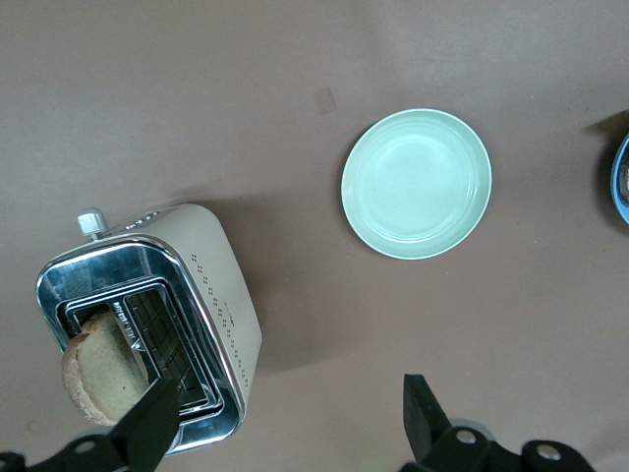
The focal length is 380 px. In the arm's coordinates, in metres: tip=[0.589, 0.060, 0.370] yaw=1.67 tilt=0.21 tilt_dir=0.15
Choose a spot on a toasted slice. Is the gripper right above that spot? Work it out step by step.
Toasted slice: pixel (99, 374)
Where the gripper would land: (306, 205)
Gap right in the image ≈ -0.195 m
Gap up in the image ≈ -0.111 m
Image right, in the arm's axes = (cos(yaw), sin(yaw)) = (cos(1.67), sin(1.67)) = (-0.099, 0.995)
Image up, in the arm's axes = (-sin(yaw), cos(yaw)) = (-0.995, -0.099)
Move = gap right × image right + gap up × image up = -0.195 × (-0.099, 0.995) + (-0.111) × (-0.995, -0.099) = (0.130, -0.183) m
Target = tip + move = (0.589, 0.060) + (0.130, -0.183) = (0.719, -0.123) m
Distance to move = √(0.130² + (-0.183)²) = 0.224 m
Lined up (within 0.02 m)? 0.224 ≥ 0.02, so no
